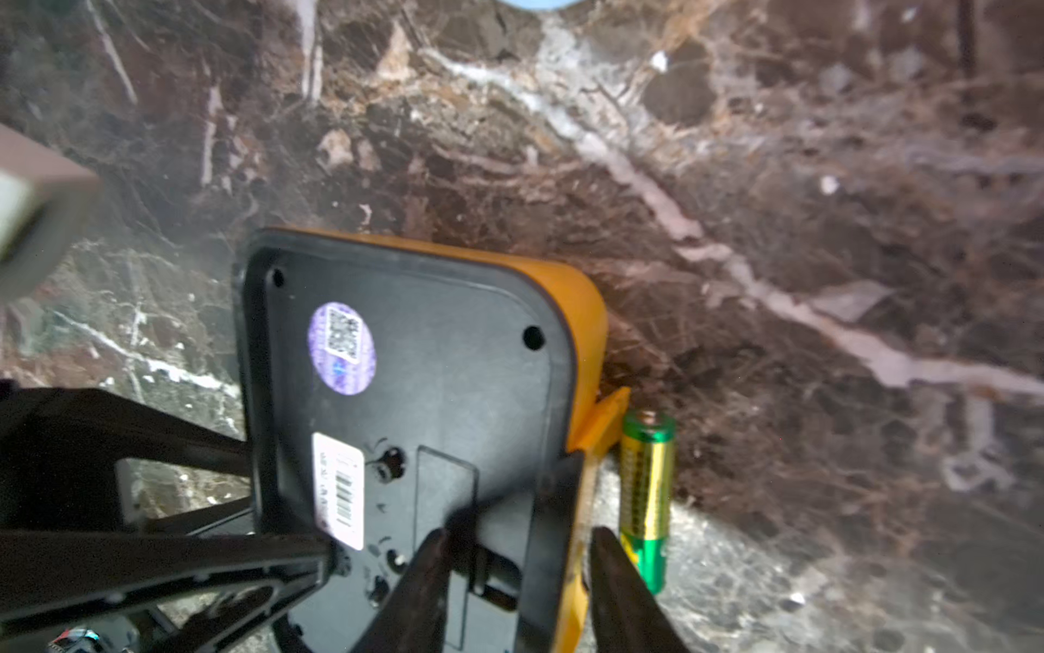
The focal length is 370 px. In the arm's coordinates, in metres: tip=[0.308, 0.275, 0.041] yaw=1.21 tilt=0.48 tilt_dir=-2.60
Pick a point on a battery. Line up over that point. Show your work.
Battery: pixel (646, 498)
Where the gripper would land: (519, 544)
Error right in the image ~ 0.030 m
Error up in the image ~ 0.010 m
Image right, in the arm's axes = (cos(yaw), sin(yaw)) = (cos(1.21), sin(1.21)) = (0.353, 0.936)
Image up, in the arm's axes = (-sin(yaw), cos(yaw)) = (-0.936, 0.353)
Move = error right * image right + error up * image up = 0.030 * (0.353, 0.936) + 0.010 * (-0.936, 0.353) = (0.001, 0.032) m
New position = tip + move = (0.308, 0.275) + (0.001, 0.032) = (0.309, 0.307) m
Length of the move = sqrt(0.001**2 + 0.032**2) = 0.032 m
Lined up before moving (within 0.02 m)? 0.032 >= 0.02, so no
